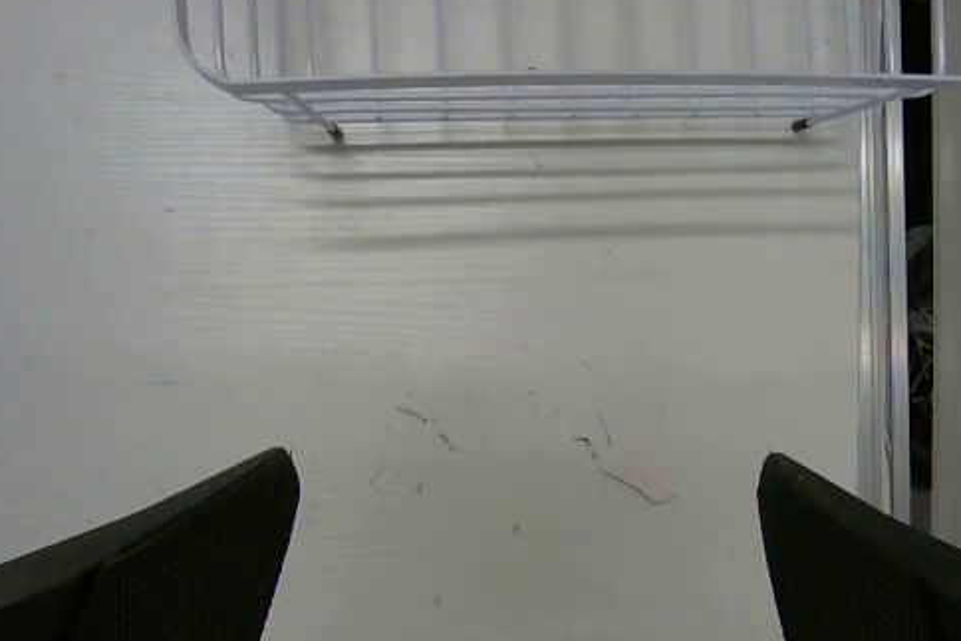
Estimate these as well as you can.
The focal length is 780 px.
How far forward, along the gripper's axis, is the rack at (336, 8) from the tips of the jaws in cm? about 29.3 cm
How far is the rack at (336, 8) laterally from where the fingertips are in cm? left 10.4 cm
